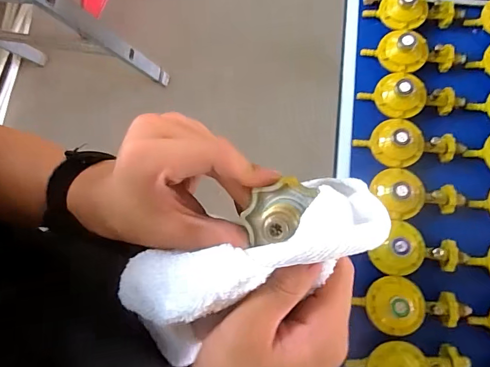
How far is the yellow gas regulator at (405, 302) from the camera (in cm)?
58.3
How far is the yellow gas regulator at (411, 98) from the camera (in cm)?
67.3
